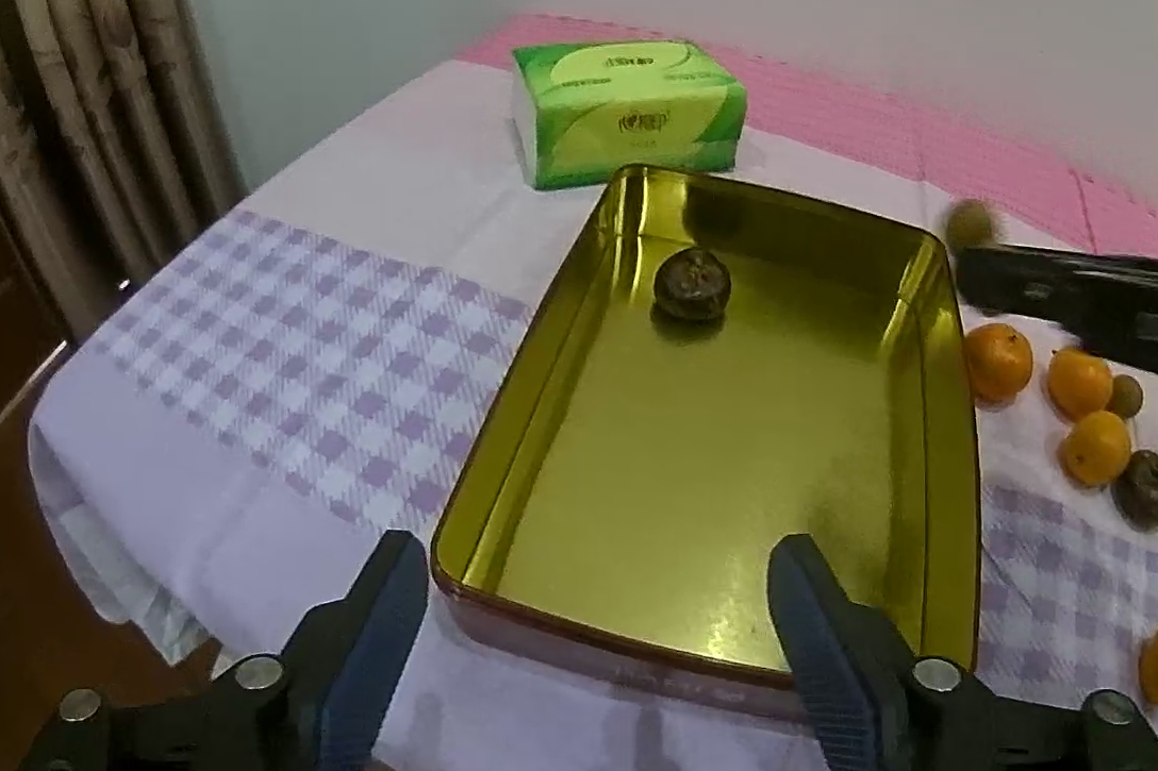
### How wide is the dark brown round fruit at 695,287, for grasping purposes?
4 centimetres.

### Estimate how far the gold rectangular tin tray at 642,459 lies from the dark brown round fruit at 695,287 in the physical scene.
9 centimetres.

### Which object has the greater depth, the gold rectangular tin tray or the dark brown round fruit at 695,287?
The dark brown round fruit.

